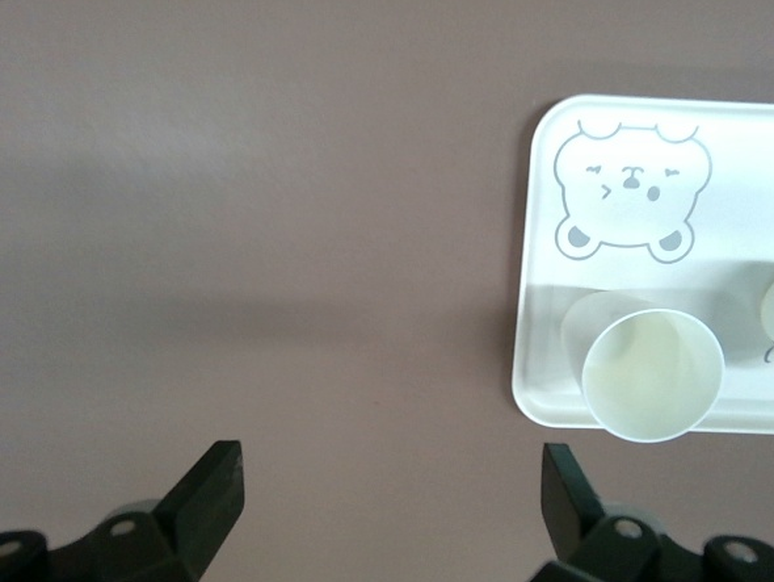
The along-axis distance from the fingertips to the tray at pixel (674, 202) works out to 18 cm.
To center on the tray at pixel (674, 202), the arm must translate right.
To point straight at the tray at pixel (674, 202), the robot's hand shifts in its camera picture up.
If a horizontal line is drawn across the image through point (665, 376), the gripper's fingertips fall below it.
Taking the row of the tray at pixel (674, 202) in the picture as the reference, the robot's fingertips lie below it.
